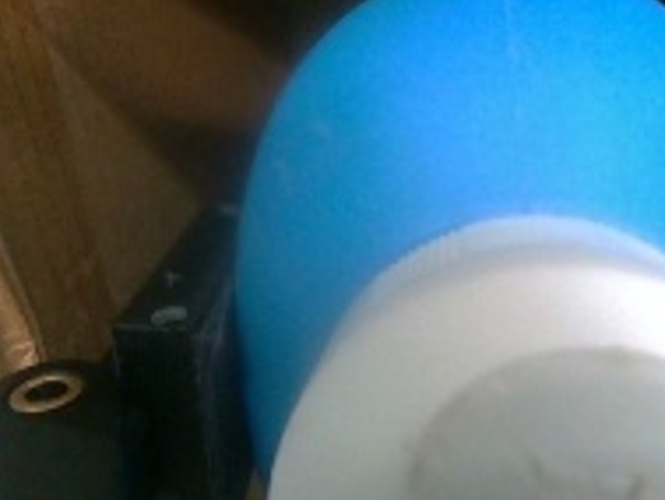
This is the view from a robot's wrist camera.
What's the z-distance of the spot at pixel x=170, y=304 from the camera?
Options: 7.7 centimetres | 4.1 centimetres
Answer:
7.7 centimetres
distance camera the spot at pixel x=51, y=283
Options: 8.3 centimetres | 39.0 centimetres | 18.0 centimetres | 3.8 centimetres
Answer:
8.3 centimetres
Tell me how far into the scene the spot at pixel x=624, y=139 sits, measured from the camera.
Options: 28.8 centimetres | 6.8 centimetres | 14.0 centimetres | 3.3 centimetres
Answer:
6.8 centimetres
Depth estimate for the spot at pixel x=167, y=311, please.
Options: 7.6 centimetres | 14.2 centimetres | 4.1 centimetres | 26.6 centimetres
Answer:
7.6 centimetres
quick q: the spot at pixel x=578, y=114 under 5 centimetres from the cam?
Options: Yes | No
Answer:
No
